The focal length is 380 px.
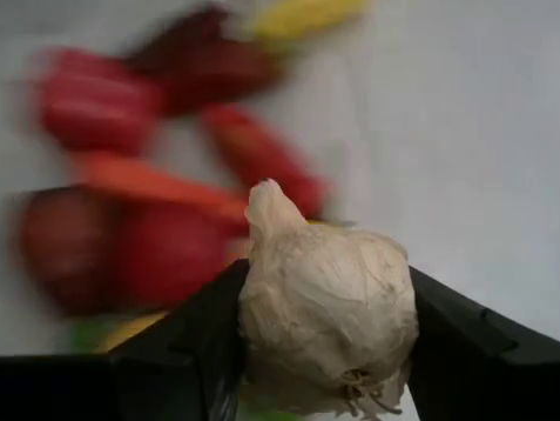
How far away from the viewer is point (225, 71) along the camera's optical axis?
0.994 ft

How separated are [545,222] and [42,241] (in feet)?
1.056

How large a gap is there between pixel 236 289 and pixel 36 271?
174 millimetres

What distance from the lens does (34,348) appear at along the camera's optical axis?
0.806 ft

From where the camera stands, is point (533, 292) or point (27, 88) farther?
point (27, 88)

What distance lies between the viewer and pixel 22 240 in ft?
0.690

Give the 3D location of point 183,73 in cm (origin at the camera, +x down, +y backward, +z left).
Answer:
(-10.8, -30.4, 7.6)

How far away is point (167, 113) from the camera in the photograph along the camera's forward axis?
0.311 m

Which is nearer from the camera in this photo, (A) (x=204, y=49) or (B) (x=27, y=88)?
(A) (x=204, y=49)

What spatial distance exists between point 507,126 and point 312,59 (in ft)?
0.559

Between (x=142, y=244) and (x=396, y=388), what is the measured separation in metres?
0.163

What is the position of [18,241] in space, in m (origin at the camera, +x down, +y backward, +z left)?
(0.017, -0.213, 0.145)

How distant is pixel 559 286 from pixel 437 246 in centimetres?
8.1

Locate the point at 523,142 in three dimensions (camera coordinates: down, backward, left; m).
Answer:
(-0.053, -0.295, -0.190)

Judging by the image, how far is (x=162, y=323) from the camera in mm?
70

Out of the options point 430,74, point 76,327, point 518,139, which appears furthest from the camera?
point 430,74

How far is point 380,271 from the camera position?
0.273 feet

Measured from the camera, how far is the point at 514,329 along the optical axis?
0.216 feet

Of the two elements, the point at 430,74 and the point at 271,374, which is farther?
the point at 430,74

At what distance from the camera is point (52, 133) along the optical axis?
265 mm

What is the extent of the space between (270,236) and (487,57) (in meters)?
0.331

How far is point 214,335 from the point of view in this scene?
68mm

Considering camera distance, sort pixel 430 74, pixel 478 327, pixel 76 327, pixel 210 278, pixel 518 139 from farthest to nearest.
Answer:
pixel 430 74 → pixel 518 139 → pixel 76 327 → pixel 210 278 → pixel 478 327
